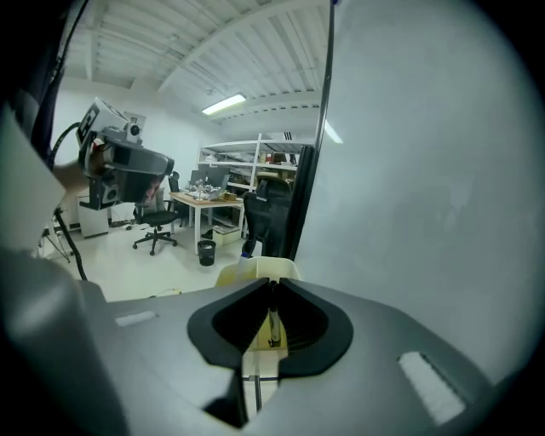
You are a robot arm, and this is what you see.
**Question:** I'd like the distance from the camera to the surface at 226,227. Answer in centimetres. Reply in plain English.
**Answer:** In camera coordinates, the surface at 226,227 has a depth of 217.5 centimetres.

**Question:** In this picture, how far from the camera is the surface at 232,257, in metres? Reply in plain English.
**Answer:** The surface at 232,257 appears at a camera distance of 1.768 metres.

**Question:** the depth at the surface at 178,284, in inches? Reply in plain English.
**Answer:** The range from the camera to the surface at 178,284 is 41.9 inches.

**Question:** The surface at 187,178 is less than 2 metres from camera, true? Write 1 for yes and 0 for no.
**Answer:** 0

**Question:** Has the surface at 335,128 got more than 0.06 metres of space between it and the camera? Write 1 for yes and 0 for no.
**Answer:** 1

